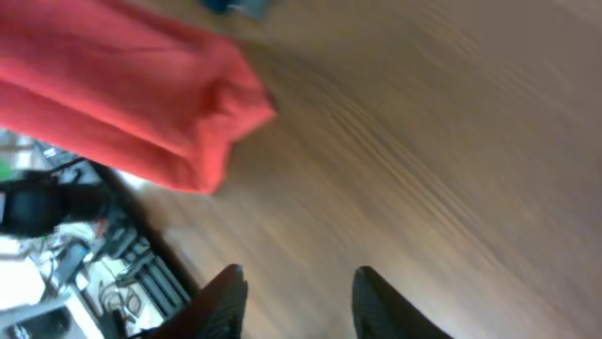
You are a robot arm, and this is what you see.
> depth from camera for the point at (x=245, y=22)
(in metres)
0.474
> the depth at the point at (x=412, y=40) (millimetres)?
398
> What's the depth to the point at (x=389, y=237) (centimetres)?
38.6
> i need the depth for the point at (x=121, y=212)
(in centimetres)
48.5
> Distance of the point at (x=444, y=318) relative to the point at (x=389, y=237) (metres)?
0.111
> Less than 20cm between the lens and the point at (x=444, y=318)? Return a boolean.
false
